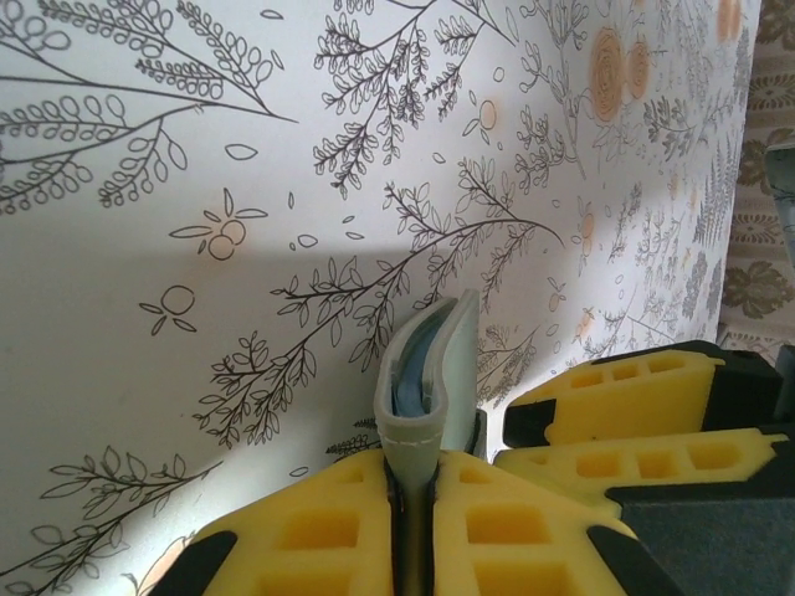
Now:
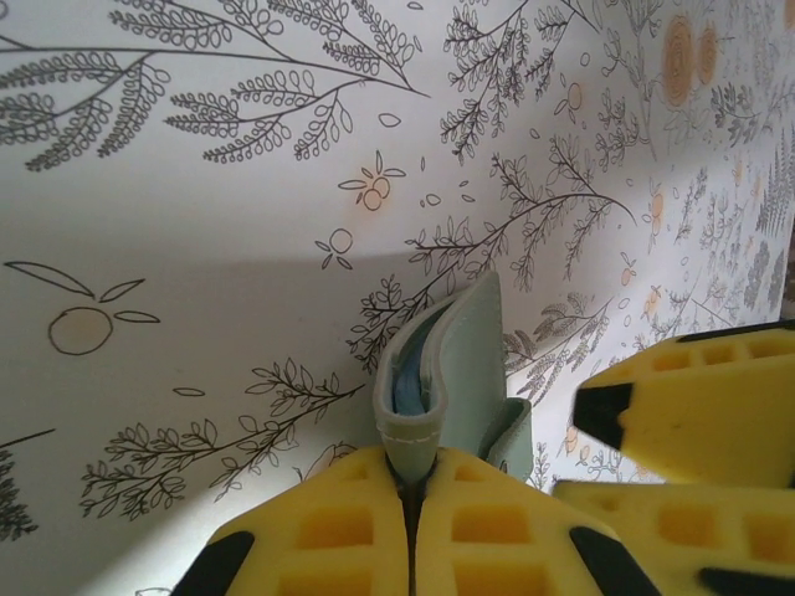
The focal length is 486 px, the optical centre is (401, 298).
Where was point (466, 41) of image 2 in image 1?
[345, 56]
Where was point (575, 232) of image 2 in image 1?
[493, 261]
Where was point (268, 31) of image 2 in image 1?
[46, 46]
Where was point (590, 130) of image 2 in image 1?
[508, 151]
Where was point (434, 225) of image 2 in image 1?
[310, 269]
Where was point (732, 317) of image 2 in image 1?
[670, 329]
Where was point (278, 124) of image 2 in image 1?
[71, 164]
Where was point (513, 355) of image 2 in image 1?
hidden
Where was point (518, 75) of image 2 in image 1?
[416, 93]
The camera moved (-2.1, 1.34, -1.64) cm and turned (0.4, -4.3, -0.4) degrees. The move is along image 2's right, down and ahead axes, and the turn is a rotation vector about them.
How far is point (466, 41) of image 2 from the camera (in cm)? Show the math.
Same point in image 1: (345, 56)
Lens distortion: small
With the camera's turn undone = (345, 56) rotated by (-0.4, 4.3, 0.4) degrees = (383, 61)
Parallax in x = 383 − 466 = -83 px
Pixels from centre = 383 − 401 = -18 px
Depth = (focal length × move right − pixels from centre × move ahead) ÷ parallax = (486 × (-2.1) − (-18) × (-1.64)) ÷ (-83) = (-1020.6 − 29.52) ÷ (-83) = -1050.12 ÷ (-83) = 12.7 cm
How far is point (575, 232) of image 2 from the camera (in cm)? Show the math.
Same point in image 1: (493, 261)
Lens distortion: small
With the camera's turn undone = (493, 261) rotated by (-0.4, 4.3, 0.4) degrees = (532, 265)
Parallax in x = 532 − 575 = -43 px
Pixels from centre = 532 − 401 = 131 px
Depth = (focal length × move right − pixels from centre × move ahead) ÷ parallax = (486 × (-2.1) − 131 × (-1.64)) ÷ (-43) = (-1020.6 − (-214.84)) ÷ (-43) = -805.76 ÷ (-43) = 18.7 cm
